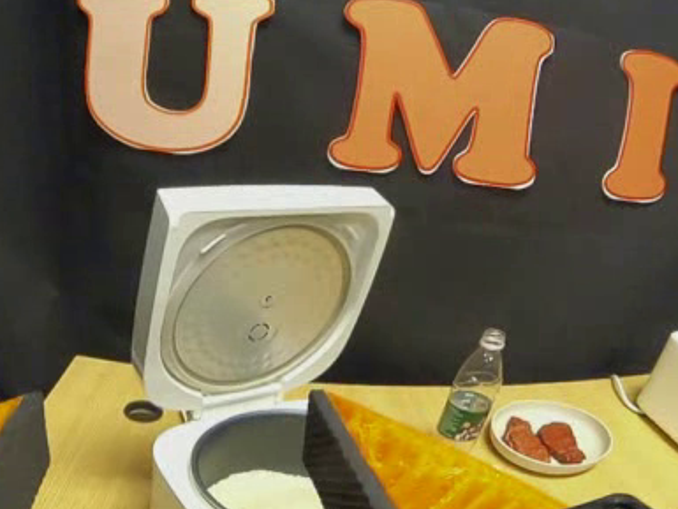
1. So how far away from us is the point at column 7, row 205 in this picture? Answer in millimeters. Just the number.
854
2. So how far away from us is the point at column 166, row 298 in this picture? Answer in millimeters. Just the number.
416
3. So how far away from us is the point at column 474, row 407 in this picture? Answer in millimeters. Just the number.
674
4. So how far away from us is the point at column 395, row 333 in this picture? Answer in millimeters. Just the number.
981
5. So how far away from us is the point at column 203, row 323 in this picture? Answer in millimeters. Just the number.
459
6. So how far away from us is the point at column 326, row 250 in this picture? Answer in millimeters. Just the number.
502
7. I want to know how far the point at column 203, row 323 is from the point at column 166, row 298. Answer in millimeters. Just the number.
54
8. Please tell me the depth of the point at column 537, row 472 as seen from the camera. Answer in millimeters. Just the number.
693
